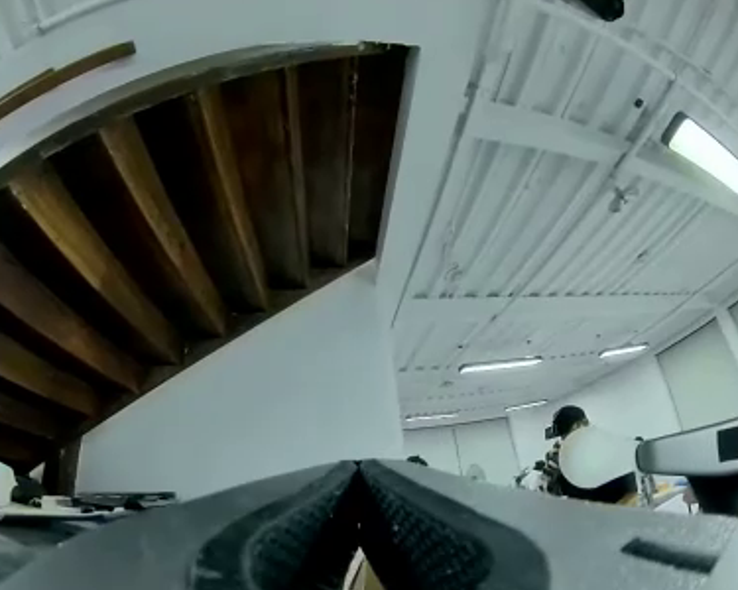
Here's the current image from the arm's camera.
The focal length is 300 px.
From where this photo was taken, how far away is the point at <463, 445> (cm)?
606 cm.
